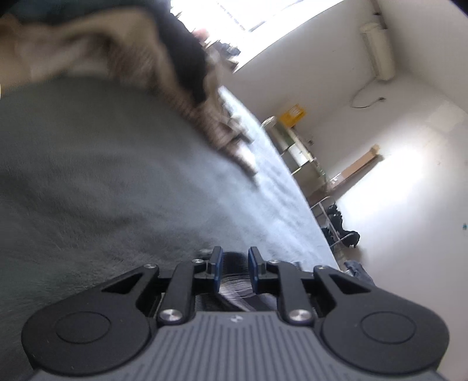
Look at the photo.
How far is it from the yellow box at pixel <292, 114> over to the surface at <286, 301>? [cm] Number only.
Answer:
240.8
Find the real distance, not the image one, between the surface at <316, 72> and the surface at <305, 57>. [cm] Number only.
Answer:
22.2
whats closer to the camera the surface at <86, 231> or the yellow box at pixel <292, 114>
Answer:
surface at <86, 231>
